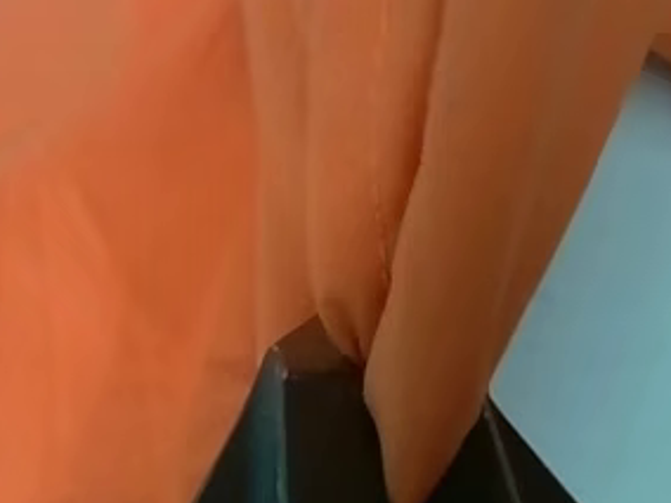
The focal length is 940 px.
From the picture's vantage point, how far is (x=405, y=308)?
0.068 meters

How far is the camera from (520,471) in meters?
0.068

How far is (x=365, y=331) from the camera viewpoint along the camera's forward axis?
7.4 cm

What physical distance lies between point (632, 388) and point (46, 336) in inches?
4.01

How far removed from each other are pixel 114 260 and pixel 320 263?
0.289 feet

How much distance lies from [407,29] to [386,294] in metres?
0.020

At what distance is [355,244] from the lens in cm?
7.4

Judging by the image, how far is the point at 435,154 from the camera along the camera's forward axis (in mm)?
65

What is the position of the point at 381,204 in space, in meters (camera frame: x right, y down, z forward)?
(0.003, -0.004, 0.072)

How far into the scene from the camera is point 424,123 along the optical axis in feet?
0.223

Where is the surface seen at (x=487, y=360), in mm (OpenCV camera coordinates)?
(11, 8, 70)

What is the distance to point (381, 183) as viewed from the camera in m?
0.071

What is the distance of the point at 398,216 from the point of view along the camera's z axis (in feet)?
0.233

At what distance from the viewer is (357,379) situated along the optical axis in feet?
0.238

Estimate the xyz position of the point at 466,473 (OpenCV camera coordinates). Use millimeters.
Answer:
(9, 16, 67)
